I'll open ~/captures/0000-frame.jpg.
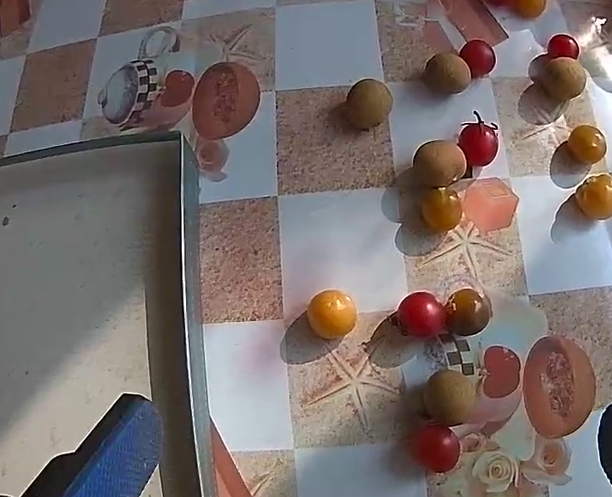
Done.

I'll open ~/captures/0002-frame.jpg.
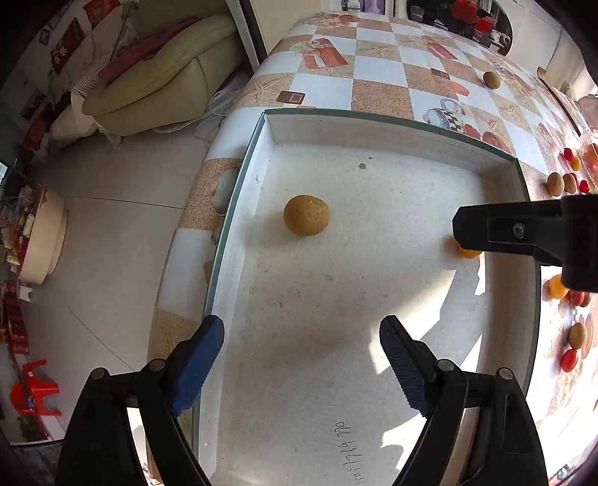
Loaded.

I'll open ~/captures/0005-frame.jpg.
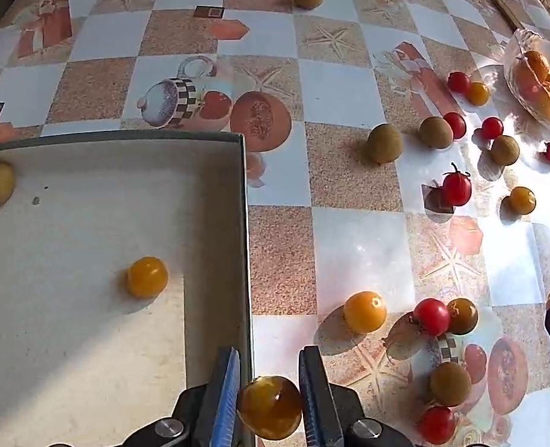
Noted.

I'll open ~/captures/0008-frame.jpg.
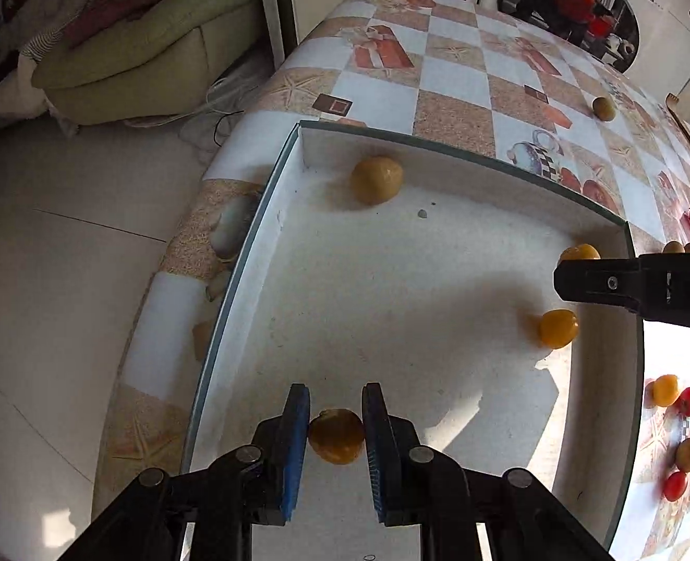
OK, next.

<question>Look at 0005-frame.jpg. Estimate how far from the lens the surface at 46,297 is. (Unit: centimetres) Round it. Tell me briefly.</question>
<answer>Approximately 18 centimetres.</answer>
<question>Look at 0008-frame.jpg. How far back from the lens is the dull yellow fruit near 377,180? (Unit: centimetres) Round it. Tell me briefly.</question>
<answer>It's 16 centimetres away.</answer>
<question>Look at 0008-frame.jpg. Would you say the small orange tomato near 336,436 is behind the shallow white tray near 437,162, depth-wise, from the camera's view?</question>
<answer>no</answer>
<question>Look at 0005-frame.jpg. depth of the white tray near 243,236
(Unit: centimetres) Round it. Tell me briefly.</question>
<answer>18 centimetres, roughly.</answer>
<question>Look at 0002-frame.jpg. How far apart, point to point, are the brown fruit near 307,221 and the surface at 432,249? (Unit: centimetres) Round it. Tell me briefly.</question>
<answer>Around 9 centimetres.</answer>
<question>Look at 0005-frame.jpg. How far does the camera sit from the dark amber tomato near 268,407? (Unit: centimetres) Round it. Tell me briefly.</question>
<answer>I'd say 11 centimetres.</answer>
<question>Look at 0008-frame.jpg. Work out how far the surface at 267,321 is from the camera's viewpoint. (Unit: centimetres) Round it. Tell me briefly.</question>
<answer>About 15 centimetres.</answer>
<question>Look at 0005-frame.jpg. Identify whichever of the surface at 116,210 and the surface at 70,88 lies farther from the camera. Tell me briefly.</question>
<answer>The surface at 70,88, by depth.</answer>
